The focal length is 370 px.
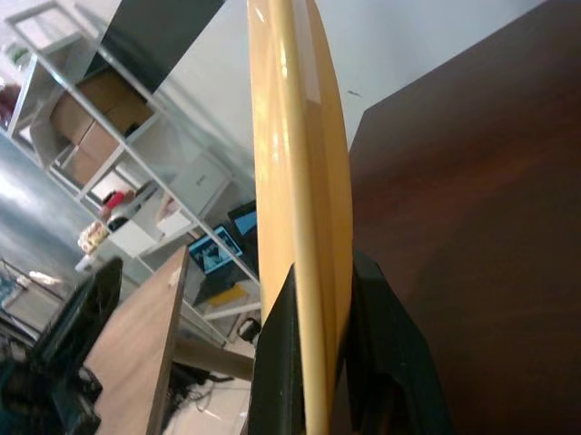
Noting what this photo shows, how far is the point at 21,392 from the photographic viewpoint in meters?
0.226

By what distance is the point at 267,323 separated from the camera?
7.6 cm

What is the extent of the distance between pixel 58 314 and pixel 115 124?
1122mm

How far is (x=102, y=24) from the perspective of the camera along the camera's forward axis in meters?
1.182

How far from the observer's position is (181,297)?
630 millimetres

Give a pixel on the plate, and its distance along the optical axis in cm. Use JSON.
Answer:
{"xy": [296, 172], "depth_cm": 6.1}

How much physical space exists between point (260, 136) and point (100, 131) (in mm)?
1239

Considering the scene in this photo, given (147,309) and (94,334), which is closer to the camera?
(94,334)

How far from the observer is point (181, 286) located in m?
0.655

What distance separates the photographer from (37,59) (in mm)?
1051

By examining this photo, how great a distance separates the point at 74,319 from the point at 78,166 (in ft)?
4.499

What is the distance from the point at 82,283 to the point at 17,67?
1.269m

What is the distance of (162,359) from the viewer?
46.6cm

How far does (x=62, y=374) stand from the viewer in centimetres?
24.6

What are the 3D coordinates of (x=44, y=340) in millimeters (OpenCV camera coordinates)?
(-166, 87, 249)

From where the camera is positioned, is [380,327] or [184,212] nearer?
[380,327]

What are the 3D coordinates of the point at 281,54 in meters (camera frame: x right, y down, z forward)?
(-0.001, -0.028, 0.065)

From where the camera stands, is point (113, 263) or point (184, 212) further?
point (184, 212)
